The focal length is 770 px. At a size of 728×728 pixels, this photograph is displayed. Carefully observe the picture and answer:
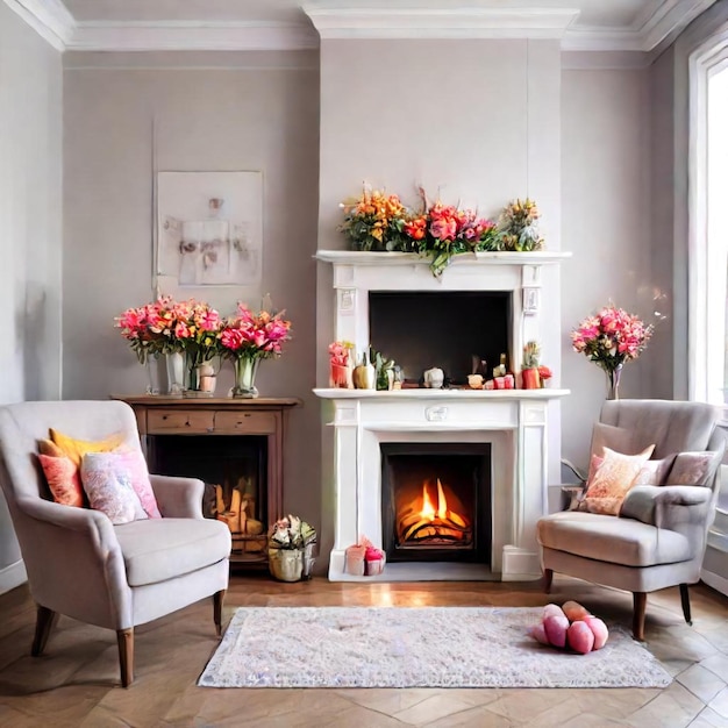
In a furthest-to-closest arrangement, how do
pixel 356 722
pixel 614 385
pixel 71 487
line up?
pixel 614 385 → pixel 71 487 → pixel 356 722

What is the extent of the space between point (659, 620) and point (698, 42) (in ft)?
10.0

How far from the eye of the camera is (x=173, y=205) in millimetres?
4762

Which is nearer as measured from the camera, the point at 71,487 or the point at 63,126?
the point at 71,487

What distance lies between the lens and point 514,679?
9.20 ft

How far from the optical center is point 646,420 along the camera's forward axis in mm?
3912

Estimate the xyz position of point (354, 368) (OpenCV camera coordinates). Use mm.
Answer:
(-56, 23, 4359)

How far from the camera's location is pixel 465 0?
14.1ft

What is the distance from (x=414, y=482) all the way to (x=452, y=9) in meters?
2.73

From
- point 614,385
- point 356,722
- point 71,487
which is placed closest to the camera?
point 356,722

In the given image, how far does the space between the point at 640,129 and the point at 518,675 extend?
3432mm

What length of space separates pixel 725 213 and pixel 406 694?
307 centimetres

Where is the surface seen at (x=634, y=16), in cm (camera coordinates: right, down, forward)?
(159, -204, 451)

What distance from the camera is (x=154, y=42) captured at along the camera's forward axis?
471cm

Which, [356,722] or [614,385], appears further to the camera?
[614,385]

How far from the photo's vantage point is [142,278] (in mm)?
4773

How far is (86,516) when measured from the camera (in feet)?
9.06

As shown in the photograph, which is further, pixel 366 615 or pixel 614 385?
pixel 614 385

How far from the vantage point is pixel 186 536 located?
10.0ft

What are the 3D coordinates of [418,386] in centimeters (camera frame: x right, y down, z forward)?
(32, 14, 458)

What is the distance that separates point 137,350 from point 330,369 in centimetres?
117

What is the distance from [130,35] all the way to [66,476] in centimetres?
293

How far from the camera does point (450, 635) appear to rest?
10.6ft
